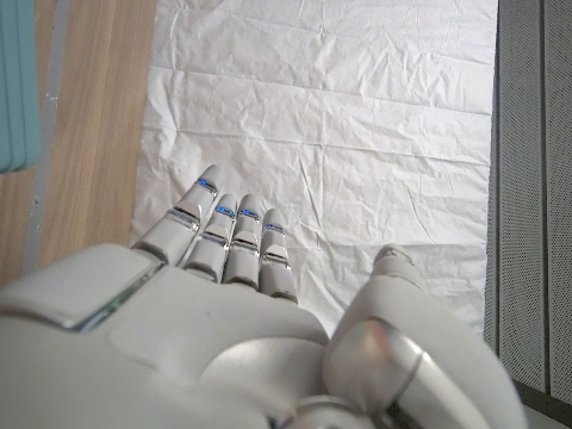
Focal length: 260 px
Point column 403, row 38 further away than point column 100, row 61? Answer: Yes
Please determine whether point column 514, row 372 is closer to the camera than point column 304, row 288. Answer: No
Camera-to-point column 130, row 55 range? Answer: I'd estimate 39.9 cm.
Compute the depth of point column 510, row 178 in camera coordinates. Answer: That's 134.1 cm.
